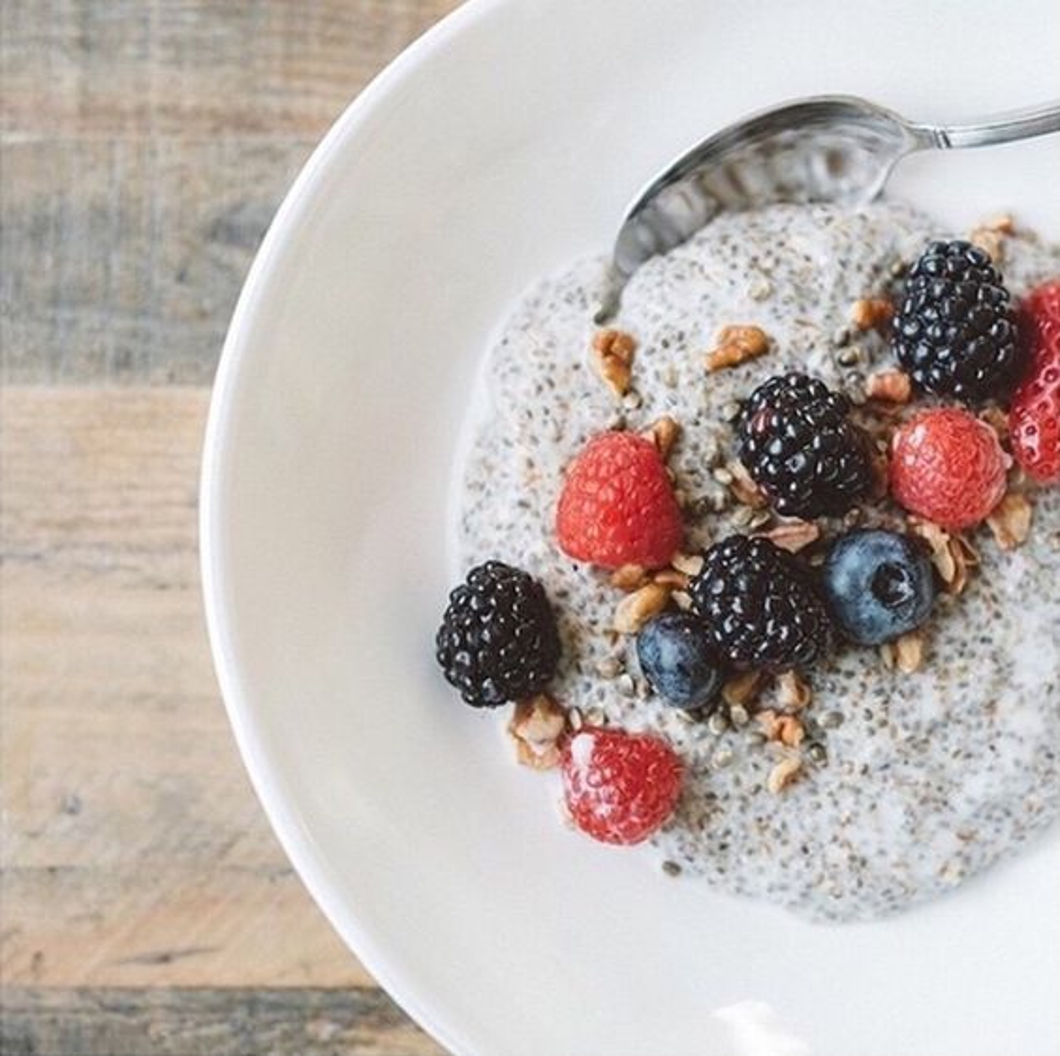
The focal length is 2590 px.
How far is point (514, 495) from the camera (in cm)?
40.4
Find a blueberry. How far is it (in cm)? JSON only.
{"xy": [878, 585], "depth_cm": 38.5}
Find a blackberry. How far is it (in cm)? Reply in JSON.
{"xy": [955, 324], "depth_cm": 38.2}
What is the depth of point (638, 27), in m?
0.399
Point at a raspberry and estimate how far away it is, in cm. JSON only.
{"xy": [619, 504], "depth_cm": 38.4}
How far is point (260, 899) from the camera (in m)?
0.438
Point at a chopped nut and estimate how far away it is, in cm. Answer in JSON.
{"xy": [948, 555], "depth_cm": 39.1}
